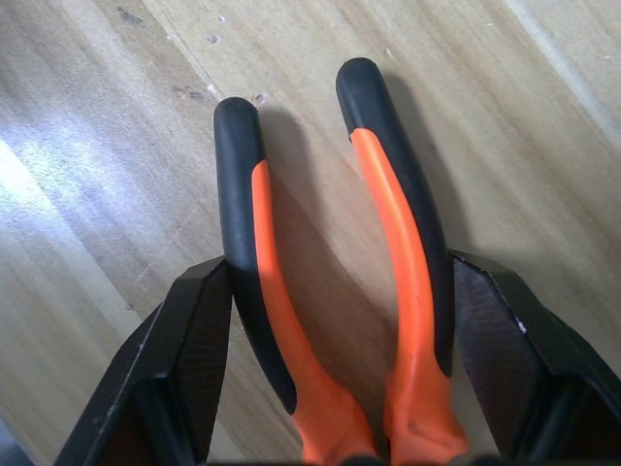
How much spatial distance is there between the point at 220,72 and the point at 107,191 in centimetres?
5.0

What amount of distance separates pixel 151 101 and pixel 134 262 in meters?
0.049

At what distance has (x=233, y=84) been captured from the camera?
0.115 metres

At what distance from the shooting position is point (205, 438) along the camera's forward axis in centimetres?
7.3

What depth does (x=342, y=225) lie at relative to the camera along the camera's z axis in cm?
11.2

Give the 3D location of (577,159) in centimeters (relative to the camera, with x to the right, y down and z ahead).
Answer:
(8.1, -2.2, 11.2)

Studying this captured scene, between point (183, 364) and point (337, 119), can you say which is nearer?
point (183, 364)

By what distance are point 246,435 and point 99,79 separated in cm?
11.5

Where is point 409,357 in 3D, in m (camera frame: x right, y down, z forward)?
(0.025, 0.030, 0.093)

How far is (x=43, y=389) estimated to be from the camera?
0.113m

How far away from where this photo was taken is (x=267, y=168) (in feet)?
0.337

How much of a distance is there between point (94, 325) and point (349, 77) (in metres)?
0.104

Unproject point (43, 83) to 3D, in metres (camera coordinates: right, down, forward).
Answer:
(-0.080, -0.046, 0.115)

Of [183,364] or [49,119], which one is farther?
[49,119]

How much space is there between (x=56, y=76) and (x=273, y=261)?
89 millimetres

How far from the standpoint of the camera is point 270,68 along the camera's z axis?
11.5 cm

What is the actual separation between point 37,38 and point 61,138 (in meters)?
0.031

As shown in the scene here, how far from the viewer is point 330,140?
0.114 metres

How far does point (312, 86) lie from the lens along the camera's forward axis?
11.5cm

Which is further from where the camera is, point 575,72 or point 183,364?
point 575,72

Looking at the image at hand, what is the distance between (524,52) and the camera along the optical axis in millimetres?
113
